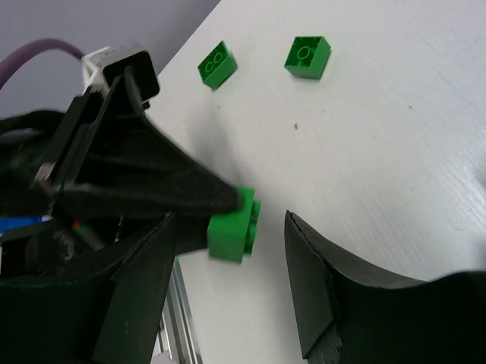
**Question:** If the arm picks up objects in order from the left of the image to the right, which does it grab first, the green brick near [218, 66] or the small green lego near [309, 53]?
**Answer:** The green brick.

**Question:** If the small green lego near [309, 53] should be pushed away from the green brick near [218, 66], do the fingers go on its right or left side in the camera image?
**Answer:** Left.

